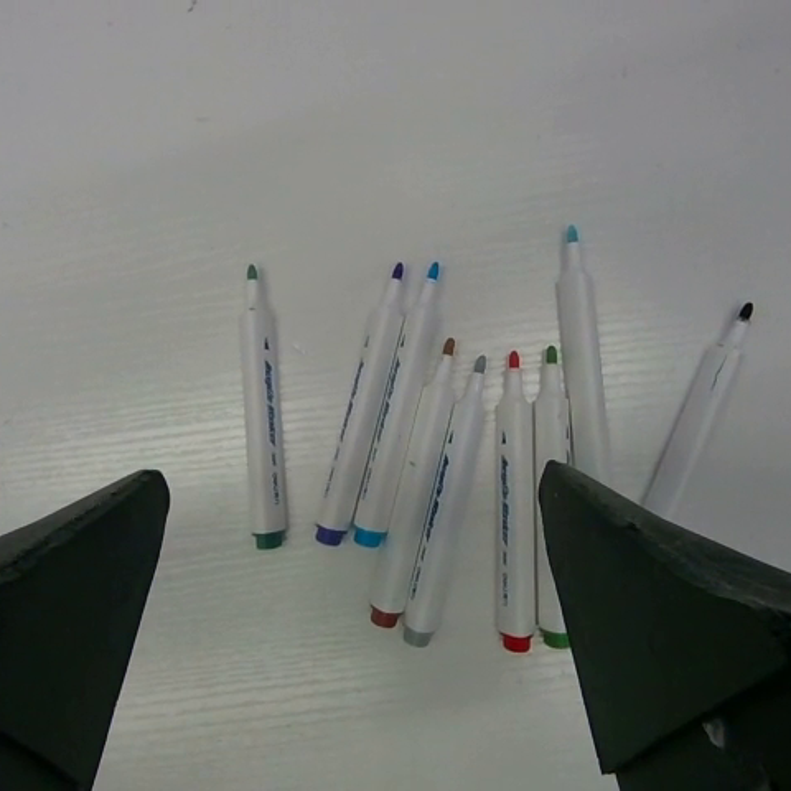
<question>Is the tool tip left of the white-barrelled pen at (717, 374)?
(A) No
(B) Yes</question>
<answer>(B)</answer>
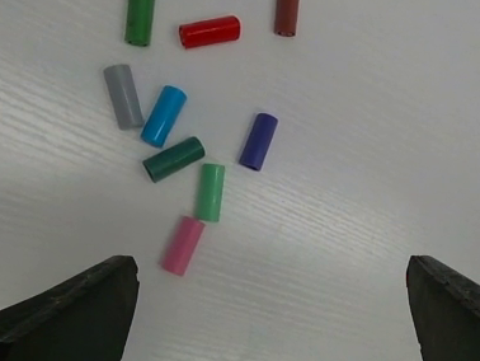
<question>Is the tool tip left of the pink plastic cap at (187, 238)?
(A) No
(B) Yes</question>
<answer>(A)</answer>
